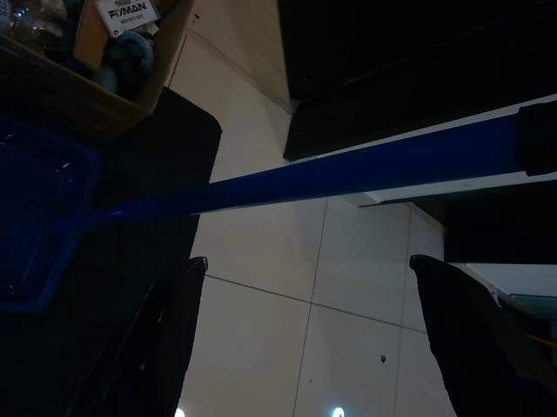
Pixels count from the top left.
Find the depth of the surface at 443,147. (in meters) Maybe 0.112 m.
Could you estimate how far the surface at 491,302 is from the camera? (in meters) Roughly 0.078 m from the viewpoint.
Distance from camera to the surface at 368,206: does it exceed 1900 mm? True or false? False
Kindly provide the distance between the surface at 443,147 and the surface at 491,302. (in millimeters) That's roughly 53 mm.
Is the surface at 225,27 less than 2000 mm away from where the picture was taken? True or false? True
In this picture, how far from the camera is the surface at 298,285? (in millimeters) It's about 893 mm away.
